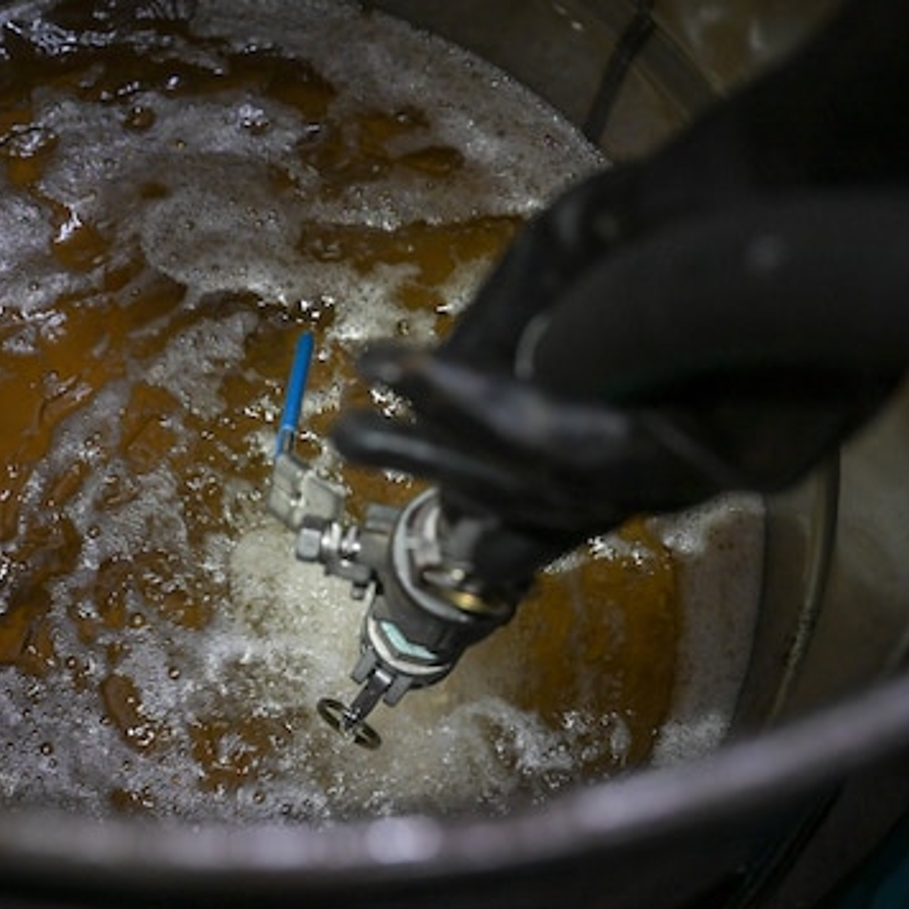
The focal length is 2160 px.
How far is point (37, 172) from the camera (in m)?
1.500
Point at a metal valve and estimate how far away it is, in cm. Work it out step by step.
Pixel: (381, 575)
Edges: (300, 340), (432, 683)
Size in pixels = sqrt((432 - 300)**2 + (683 - 340)**2) = 368 px
Real size ~ 17.5 cm
Depth = focal length * real size / size in pixels = 2160 * 17.5 / 368 = 102.7 cm
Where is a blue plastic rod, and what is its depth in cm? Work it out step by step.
Pixel: (294, 394)
Edges: (282, 453), (307, 333)
Size in pixels = sqrt((307 - 282)**2 + (453 - 333)**2) = 123 px
Real size ~ 6.7 cm
Depth = focal length * real size / size in pixels = 2160 * 6.7 / 123 = 117.7 cm
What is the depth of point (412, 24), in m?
1.545
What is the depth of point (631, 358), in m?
0.817
